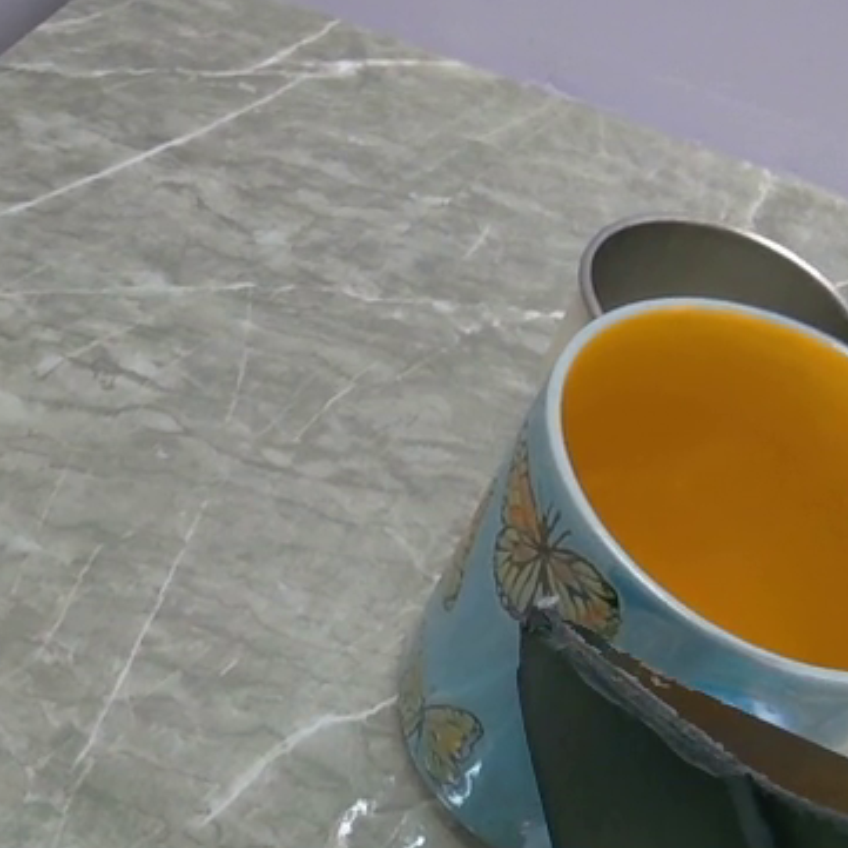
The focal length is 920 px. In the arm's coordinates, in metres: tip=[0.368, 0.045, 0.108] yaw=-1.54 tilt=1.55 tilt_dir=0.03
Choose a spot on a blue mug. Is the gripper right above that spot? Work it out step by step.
Blue mug: at (762, 532)
Going straight down, the gripper lands at: (201, 825)
Offset right in the image ≈ 0.119 m
Offset up in the image ≈ 0.049 m
Image right, in the arm's axes = (cos(yaw), sin(yaw)) = (cos(-1.54), sin(-1.54)) = (0.031, -1.000)
Image up, in the arm's axes = (-sin(yaw), cos(yaw)) = (1.000, 0.031)
Move = offset right × image right + offset up × image up = 0.119 × (0.031, -1.000) + 0.049 × (1.000, 0.031) = (0.053, -0.117) m
Target = tip + move = (0.368, 0.045) + (0.053, -0.117) = (0.421, -0.072) m
Distance to move = √(0.053² + (-0.117)²) = 0.128 m
Lined up (within 0.02 m)? 0.128 ≥ 0.02, so no
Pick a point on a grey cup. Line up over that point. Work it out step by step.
Grey cup: at (703, 273)
Going straight down, the gripper lands at: (201, 825)
Offset right in the image ≈ 0.128 m
Offset up in the image ≈ 0.142 m
Image right, in the arm's axes = (cos(yaw), sin(yaw)) = (cos(-1.54), sin(-1.54)) = (0.031, -1.000)
Image up, in the arm's axes = (-sin(yaw), cos(yaw)) = (1.000, 0.031)
Move = offset right × image right + offset up × image up = 0.128 × (0.031, -1.000) + 0.142 × (1.000, 0.031) = (0.146, -0.124) m
Target = tip + move = (0.368, 0.045) + (0.146, -0.124) = (0.514, -0.079) m
Distance to move = √(0.146² + (-0.124)²) = 0.192 m
Lined up before the move (within 0.02 m)? 0.192 ≥ 0.02, so no
